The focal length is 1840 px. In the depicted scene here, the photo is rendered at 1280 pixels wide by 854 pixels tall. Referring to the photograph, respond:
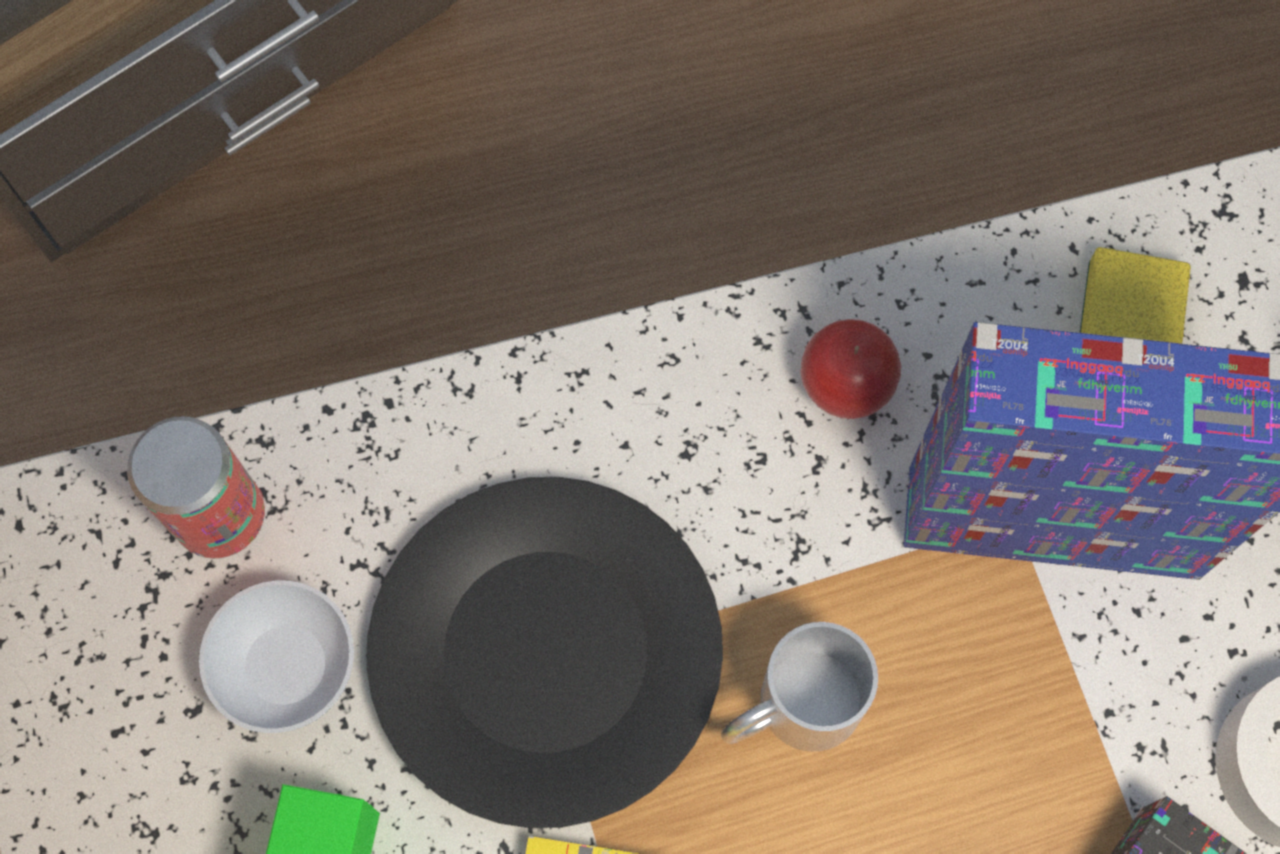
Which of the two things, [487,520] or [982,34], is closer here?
[487,520]

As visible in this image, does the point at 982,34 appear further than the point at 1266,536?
Yes

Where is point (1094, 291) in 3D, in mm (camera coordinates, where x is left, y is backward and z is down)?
(-326, -1318, -97)

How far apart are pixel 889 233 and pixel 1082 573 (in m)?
1.022

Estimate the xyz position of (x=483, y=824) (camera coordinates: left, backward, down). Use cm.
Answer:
(10.4, -122.8, 26.5)

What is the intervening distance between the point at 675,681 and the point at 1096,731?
0.287 m

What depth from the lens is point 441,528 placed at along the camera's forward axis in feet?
4.192

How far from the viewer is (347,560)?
4.218 feet

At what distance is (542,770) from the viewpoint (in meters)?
1.230

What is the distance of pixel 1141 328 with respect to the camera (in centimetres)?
130.9

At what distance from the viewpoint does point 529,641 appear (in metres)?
1.262

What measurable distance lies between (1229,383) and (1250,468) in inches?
2.10

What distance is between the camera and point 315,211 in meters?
2.258

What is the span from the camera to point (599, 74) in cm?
231.6

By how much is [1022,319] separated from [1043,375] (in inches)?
12.56

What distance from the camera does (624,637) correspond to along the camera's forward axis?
1263 millimetres

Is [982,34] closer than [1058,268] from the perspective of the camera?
No
